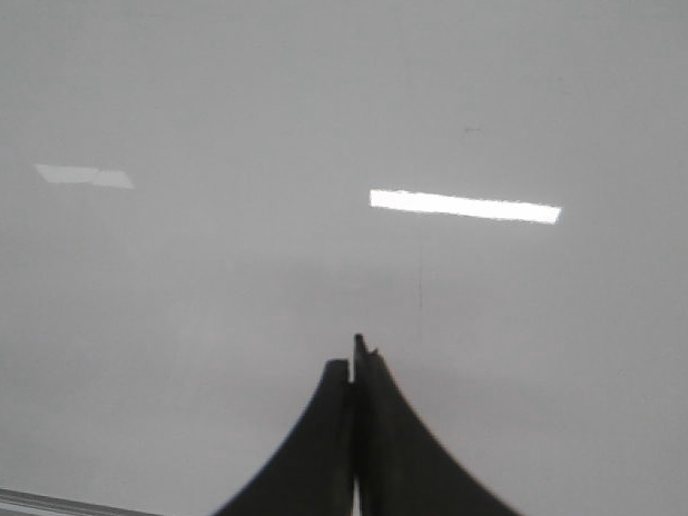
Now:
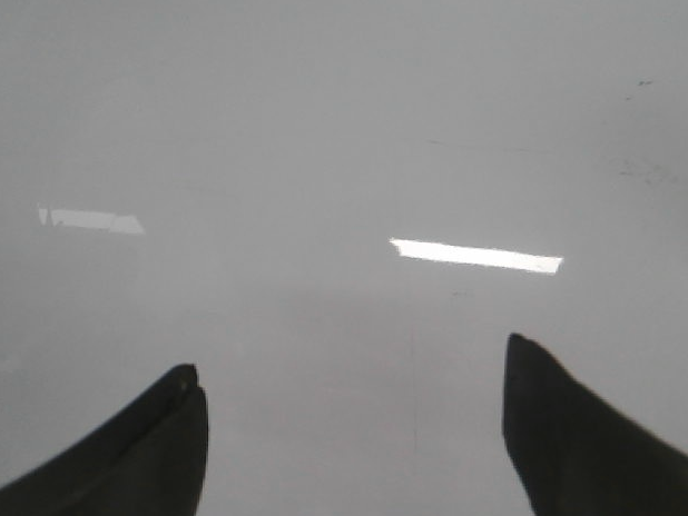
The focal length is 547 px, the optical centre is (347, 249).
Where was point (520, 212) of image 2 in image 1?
[542, 32]
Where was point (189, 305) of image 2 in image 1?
[157, 155]
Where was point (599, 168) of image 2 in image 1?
out of view
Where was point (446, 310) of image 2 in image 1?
[455, 150]
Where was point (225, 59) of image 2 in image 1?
out of view
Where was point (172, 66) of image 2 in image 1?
out of view
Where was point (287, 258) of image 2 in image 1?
[269, 97]
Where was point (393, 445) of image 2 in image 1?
[394, 304]
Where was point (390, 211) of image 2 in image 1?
[388, 37]
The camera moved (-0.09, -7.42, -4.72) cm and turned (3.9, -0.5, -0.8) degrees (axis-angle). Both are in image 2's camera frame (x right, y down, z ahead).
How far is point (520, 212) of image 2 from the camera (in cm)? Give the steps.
Same point in image 1: (542, 32)
Lens distortion: small
Without the rotation = (542, 32) rotated by (-3.9, 0.5, 0.8) degrees = (545, 76)
Disparity in y = 76 − 212 = -136 px
Pixels from centre = 76 − 249 = -173 px
Depth = (focal length × move down − pixels from centre × move ahead) / disparity = (547 × (-7.42) − (-173) × (-4.72)) / (-136) = (-4058.74 − 816.56) / (-136) = -4875.3 / (-136) = 35.8 cm
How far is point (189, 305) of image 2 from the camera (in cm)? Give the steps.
Same point in image 1: (157, 155)
Lens distortion: small
Without the rotation = (157, 155) rotated by (-3.9, 0.5, 0.8) degrees = (165, 191)
Disparity in y = 191 − 305 = -114 px
Pixels from centre = 191 − 249 = -58 px
Depth = (focal length × move down − pixels from centre × move ahead) / disparity = (547 × (-7.42) − (-58) × (-4.72)) / (-114) = (-4058.74 − 273.76) / (-114) = -4332.5 / (-114) = 38.0 cm
